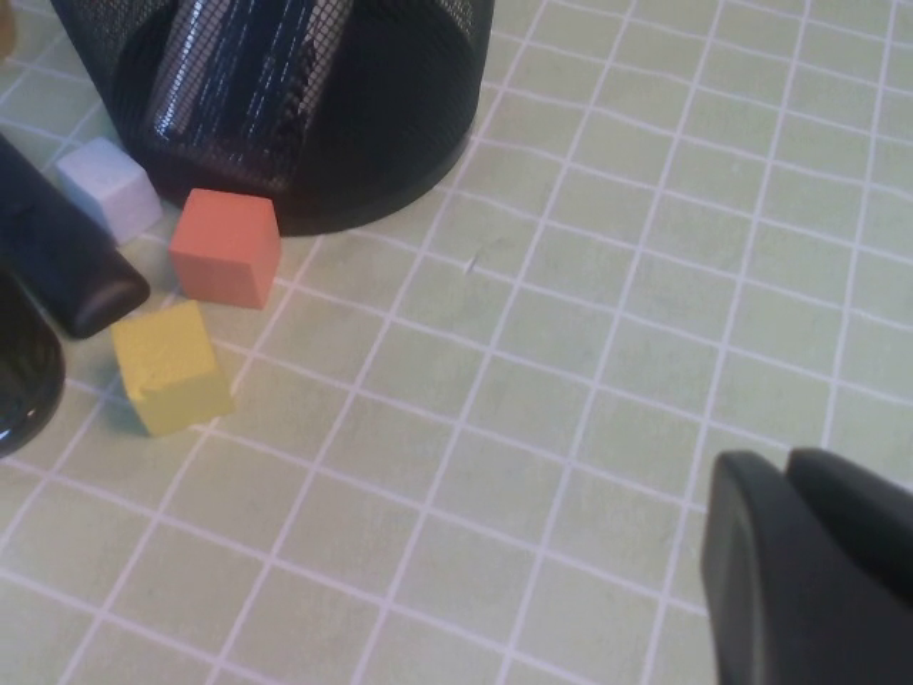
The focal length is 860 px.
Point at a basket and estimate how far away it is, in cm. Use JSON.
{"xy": [358, 129], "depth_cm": 39.8}
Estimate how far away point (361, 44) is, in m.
0.396
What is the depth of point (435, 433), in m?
0.357
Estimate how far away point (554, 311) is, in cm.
39.0
